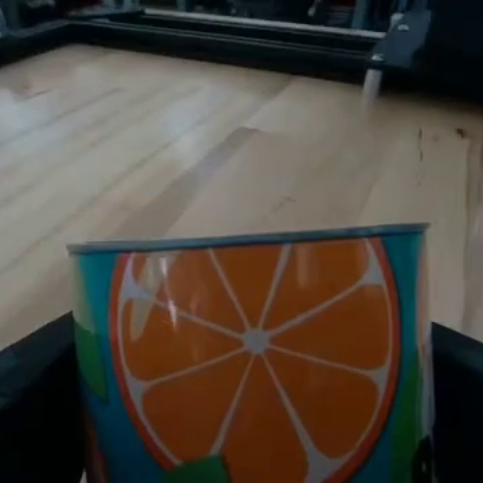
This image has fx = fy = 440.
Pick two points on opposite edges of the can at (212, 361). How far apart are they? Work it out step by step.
Physical span ≈ 5.5 cm
Opposite edges: (79, 367), (430, 352)
Span in the image = √((430 - 79)² + (367 - 352)²) = 351 px
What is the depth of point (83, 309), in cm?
6.6
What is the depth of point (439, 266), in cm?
17.7
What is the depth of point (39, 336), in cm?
8.0
